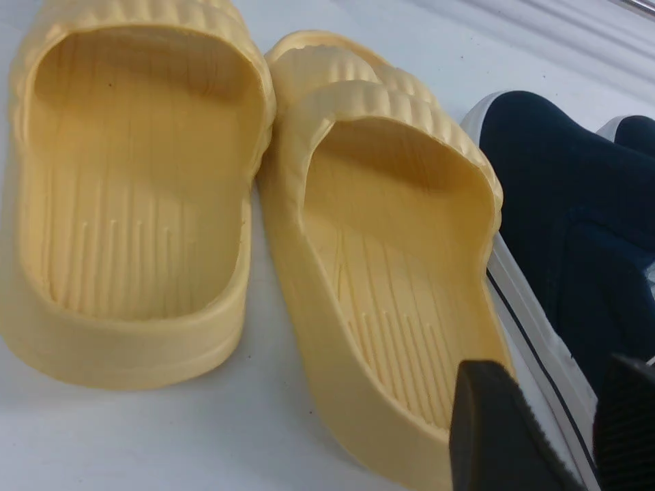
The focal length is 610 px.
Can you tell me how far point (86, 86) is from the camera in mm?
256

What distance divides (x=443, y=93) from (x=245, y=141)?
0.20 meters

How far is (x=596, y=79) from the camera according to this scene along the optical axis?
538 millimetres

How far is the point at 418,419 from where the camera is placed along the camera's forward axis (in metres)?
0.20

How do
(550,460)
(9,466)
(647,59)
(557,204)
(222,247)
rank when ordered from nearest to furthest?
1. (550,460)
2. (9,466)
3. (222,247)
4. (557,204)
5. (647,59)

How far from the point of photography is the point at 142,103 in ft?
0.87

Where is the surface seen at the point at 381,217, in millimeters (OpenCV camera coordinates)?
(25, -13, 285)

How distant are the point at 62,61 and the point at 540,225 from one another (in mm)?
221

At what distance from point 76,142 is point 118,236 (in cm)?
4.8

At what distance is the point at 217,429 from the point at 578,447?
14.7 centimetres

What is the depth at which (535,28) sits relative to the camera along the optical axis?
0.56 metres

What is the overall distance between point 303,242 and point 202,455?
0.09 meters

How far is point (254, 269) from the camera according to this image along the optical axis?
0.25m

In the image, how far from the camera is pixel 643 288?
0.24m

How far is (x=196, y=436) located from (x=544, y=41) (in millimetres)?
490

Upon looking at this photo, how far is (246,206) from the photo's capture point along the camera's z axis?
241mm

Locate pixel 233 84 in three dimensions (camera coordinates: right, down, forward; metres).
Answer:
(-0.042, -0.072, 0.276)

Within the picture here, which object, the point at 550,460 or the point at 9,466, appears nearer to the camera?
the point at 550,460

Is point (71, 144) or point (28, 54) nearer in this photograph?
point (28, 54)

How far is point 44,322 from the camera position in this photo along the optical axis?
0.563 ft

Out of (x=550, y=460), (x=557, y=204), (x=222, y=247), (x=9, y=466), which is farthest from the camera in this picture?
(x=557, y=204)

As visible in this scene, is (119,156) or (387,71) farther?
(387,71)

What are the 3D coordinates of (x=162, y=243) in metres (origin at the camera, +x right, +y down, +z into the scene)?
(-0.060, -0.001, 0.223)
